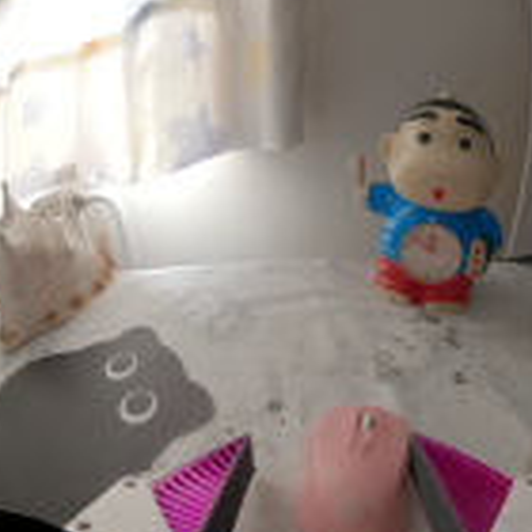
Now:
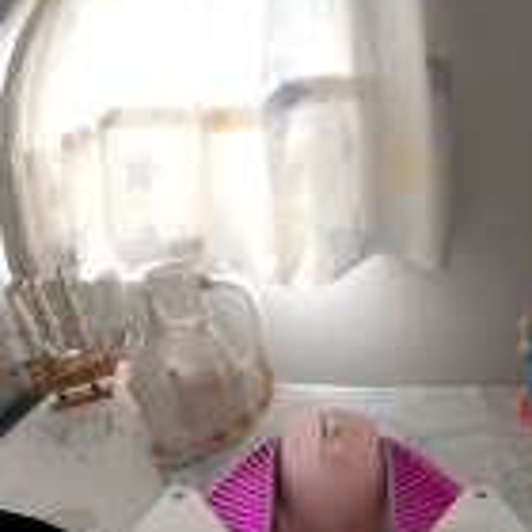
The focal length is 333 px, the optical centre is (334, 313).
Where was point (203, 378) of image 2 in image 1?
[32, 250]
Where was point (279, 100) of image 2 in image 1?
[136, 19]
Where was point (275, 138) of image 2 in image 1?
[129, 50]
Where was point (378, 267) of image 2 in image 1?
[235, 163]
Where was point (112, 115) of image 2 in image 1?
[18, 68]
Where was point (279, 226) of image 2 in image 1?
[129, 125]
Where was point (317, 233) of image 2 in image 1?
[157, 122]
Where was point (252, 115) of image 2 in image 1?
[118, 40]
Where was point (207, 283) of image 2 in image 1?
[81, 201]
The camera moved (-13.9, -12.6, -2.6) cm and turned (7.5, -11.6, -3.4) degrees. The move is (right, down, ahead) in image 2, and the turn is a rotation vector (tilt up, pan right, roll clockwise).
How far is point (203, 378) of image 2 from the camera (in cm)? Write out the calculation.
Match in image 1: (32, 250)
Lens distortion: too large to triangulate
Depth by eye ≈ 34.6 cm
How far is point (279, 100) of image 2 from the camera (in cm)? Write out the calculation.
Match in image 1: (136, 19)
Lens distortion: too large to triangulate
Depth by eye ≈ 40.8 cm
